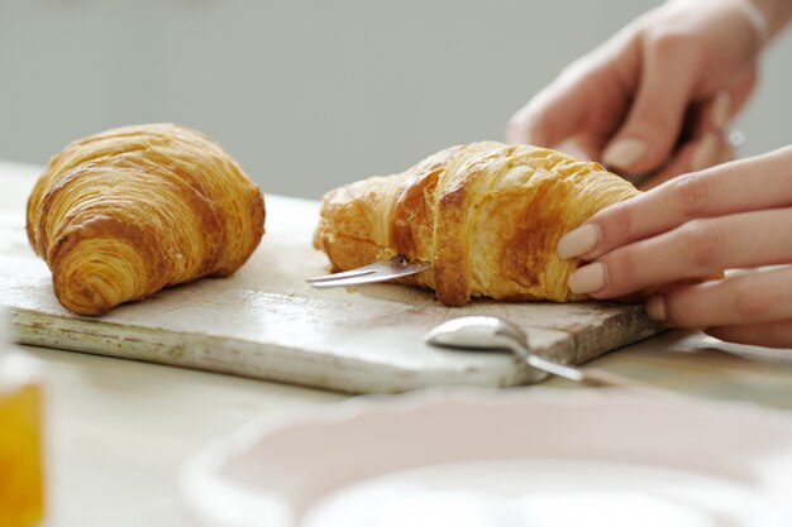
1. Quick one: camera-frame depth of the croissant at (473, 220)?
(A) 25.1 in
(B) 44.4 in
A
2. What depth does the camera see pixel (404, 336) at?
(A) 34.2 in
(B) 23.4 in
B
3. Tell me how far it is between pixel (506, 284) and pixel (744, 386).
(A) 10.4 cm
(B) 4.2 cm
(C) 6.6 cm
A
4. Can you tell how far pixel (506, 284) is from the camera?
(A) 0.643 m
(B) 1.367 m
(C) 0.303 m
A
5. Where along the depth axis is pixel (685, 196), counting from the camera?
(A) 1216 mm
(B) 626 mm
B
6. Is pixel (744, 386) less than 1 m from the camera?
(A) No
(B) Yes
B
